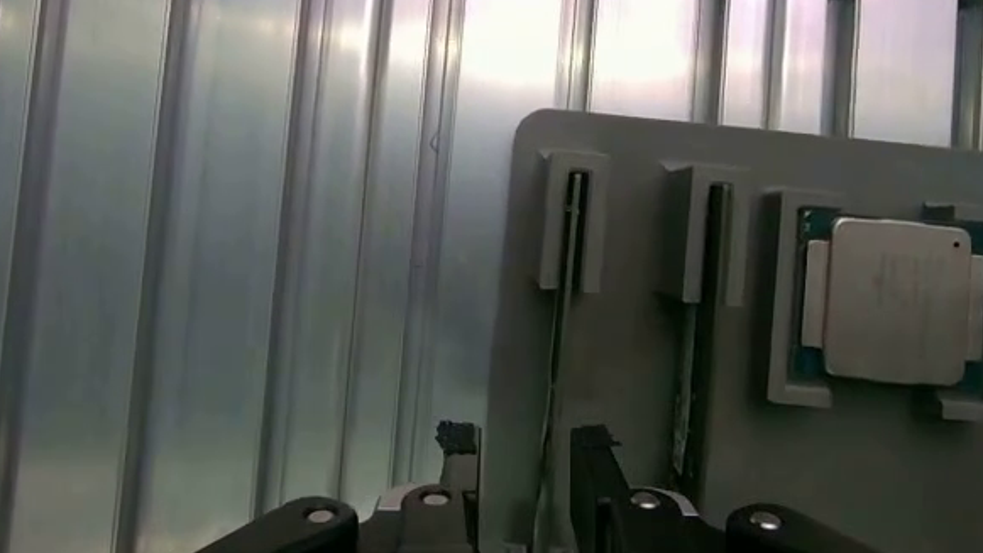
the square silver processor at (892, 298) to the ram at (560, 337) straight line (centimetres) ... 9
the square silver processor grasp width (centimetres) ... 4
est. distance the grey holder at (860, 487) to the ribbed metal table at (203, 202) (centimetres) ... 21
